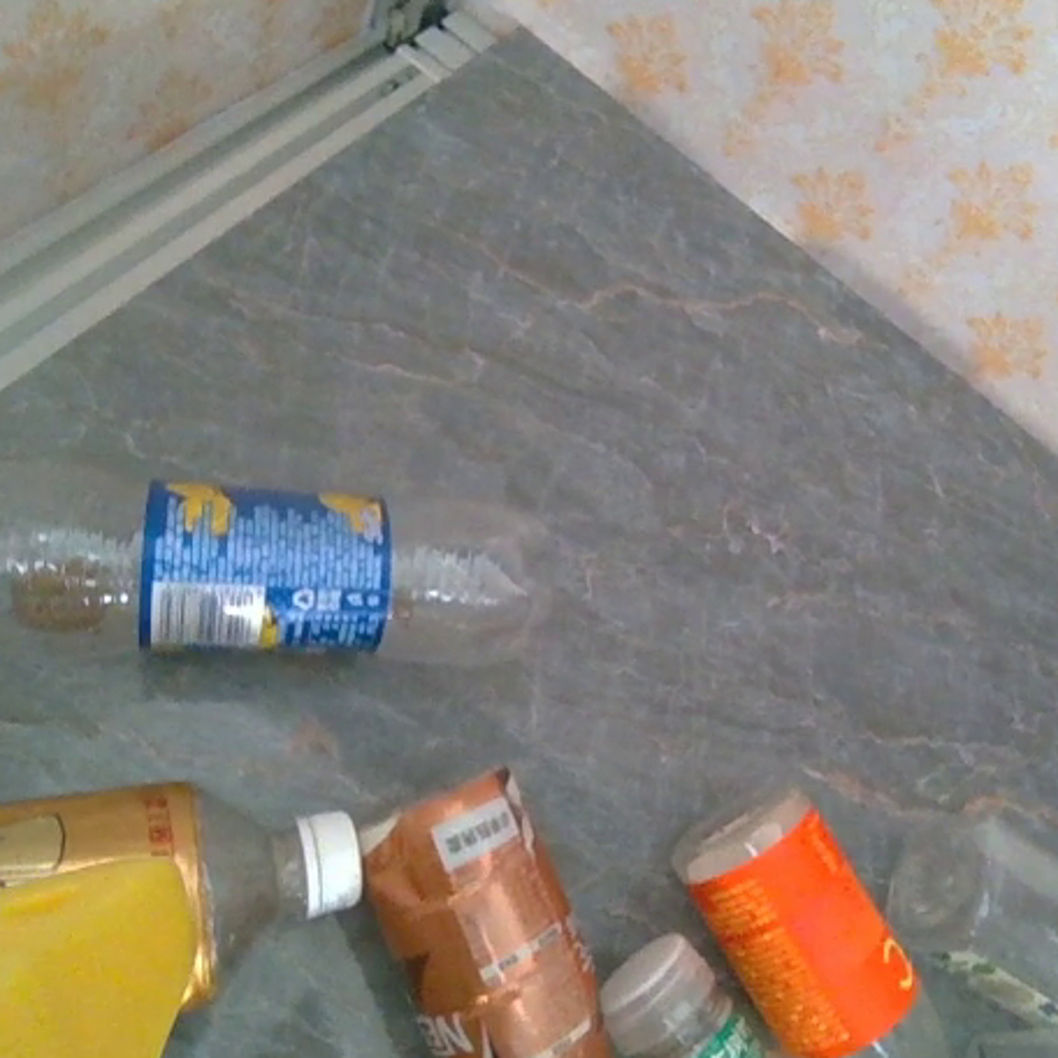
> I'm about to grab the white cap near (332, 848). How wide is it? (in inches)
0.6 in
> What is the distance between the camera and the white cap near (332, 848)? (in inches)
10.9 in
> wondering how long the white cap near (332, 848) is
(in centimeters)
2.9 cm
